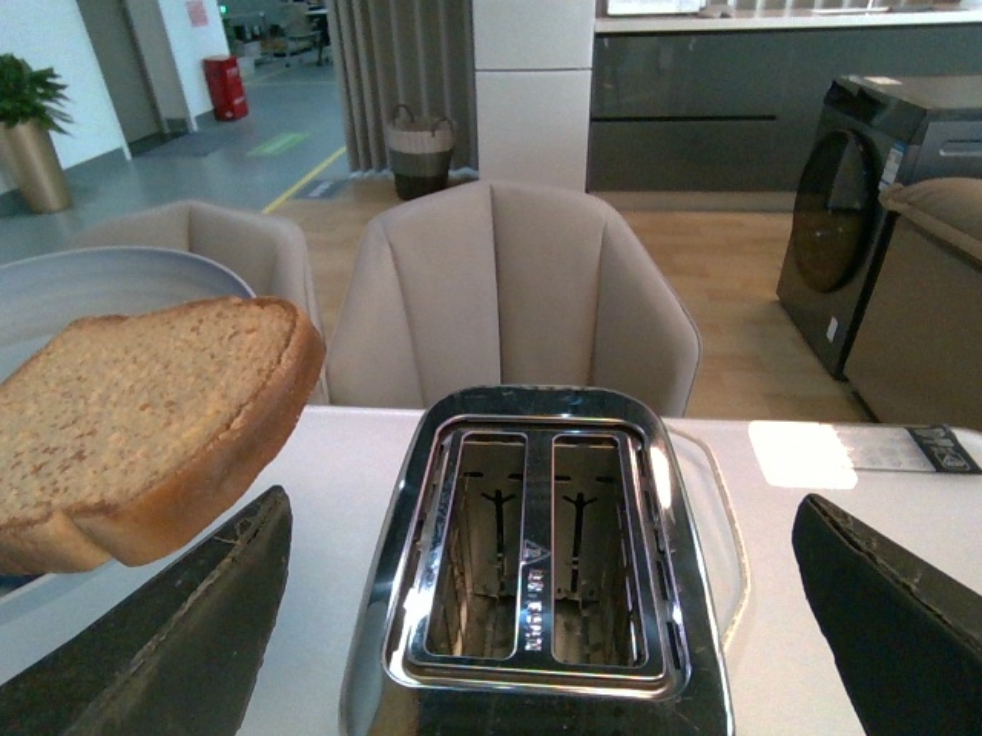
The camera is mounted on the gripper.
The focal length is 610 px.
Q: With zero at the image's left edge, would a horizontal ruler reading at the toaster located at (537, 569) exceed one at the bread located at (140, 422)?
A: Yes
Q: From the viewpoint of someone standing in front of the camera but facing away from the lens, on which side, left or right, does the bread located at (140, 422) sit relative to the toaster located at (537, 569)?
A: Left
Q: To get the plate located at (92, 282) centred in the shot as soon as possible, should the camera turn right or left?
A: Left
